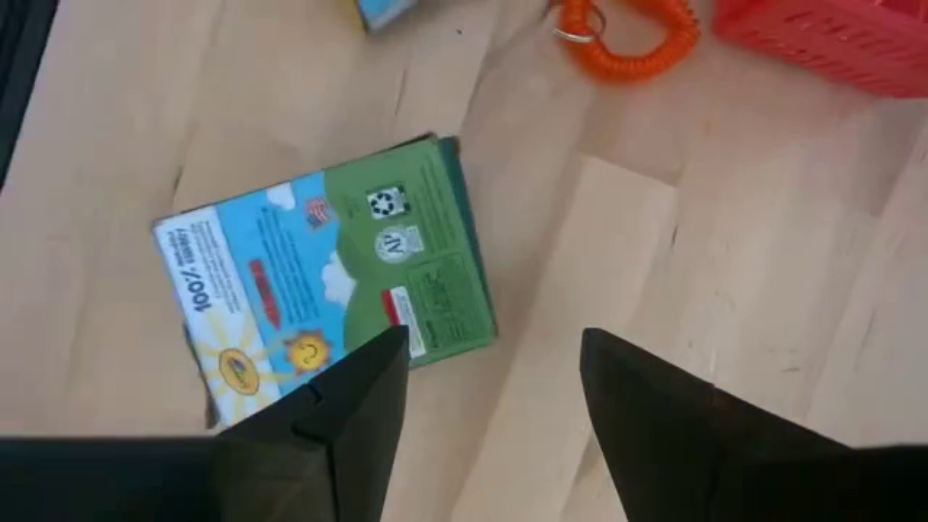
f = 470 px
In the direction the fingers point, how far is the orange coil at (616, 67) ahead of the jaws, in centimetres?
It's 10.1 centimetres.

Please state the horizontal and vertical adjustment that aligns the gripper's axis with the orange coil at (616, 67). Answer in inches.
Go 2.0 inches to the right and 2.5 inches up.

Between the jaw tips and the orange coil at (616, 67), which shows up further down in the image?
The jaw tips are further down in the image.

